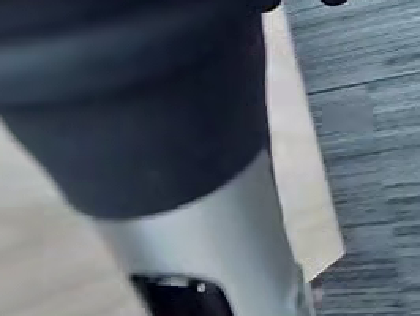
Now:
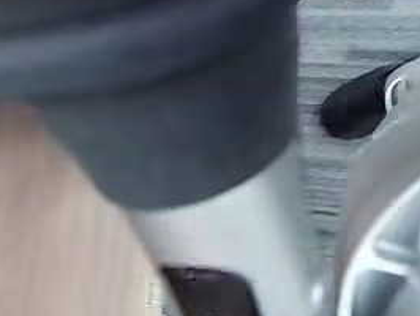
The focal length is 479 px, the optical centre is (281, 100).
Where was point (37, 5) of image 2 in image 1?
on the gripper
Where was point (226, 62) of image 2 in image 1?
on the gripper
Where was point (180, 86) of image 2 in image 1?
on the gripper
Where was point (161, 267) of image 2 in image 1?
on the gripper
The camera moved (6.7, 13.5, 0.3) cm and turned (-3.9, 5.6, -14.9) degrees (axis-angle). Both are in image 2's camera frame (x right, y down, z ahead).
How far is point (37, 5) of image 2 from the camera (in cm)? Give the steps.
Same point in image 1: it moves with the camera, so can't triangulate
Estimated depth ≈ 4.8 cm
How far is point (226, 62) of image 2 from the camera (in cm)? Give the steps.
Same point in image 1: it moves with the camera, so can't triangulate
Estimated depth ≈ 5.2 cm
